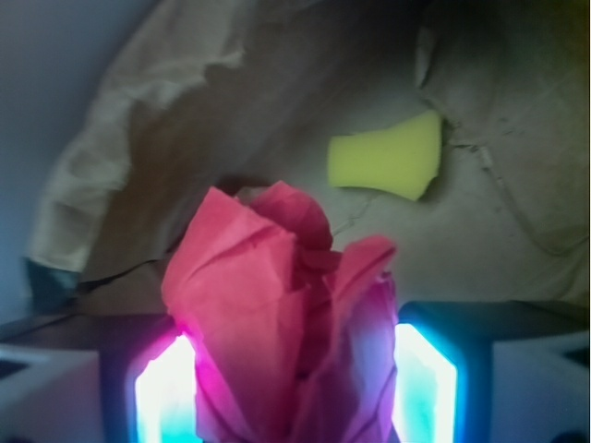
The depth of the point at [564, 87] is 16 cm.
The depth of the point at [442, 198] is 19 cm.
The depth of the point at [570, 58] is 16 cm.
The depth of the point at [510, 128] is 17 cm.
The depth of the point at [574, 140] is 16 cm.
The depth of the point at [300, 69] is 22 cm.
